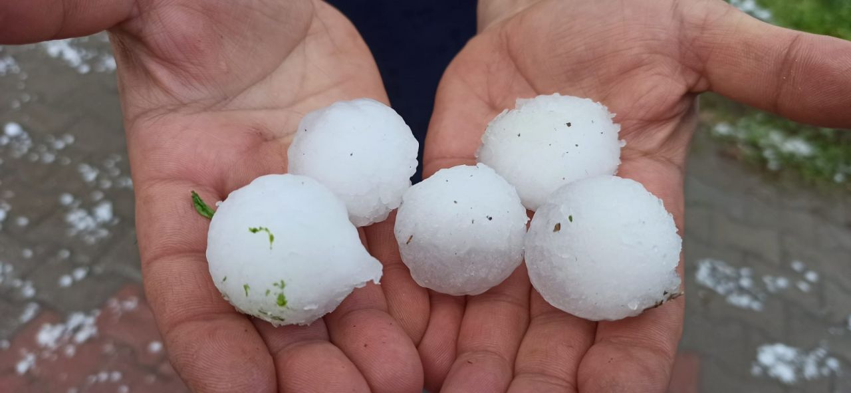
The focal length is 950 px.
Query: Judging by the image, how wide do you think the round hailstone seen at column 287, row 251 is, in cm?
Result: About 3.9 cm.
